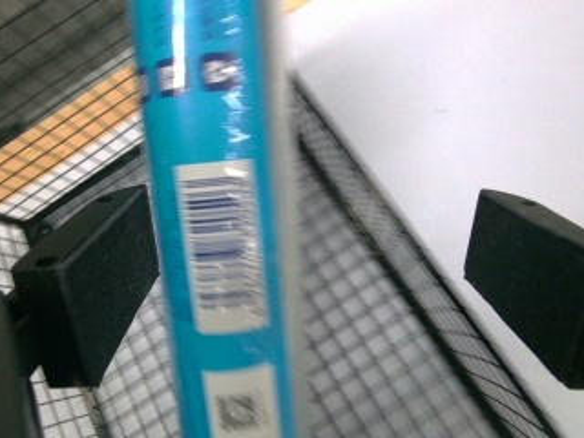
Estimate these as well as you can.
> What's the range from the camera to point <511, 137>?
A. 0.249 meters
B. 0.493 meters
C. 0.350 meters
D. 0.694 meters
A. 0.249 meters
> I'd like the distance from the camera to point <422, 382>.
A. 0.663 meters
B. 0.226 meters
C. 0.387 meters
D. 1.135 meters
B. 0.226 meters
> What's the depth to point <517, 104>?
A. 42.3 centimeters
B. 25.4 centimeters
B. 25.4 centimeters
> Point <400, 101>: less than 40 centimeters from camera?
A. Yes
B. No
A. Yes
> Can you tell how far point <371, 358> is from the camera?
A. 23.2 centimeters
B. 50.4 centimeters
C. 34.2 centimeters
A. 23.2 centimeters
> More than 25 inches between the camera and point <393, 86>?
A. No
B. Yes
A. No
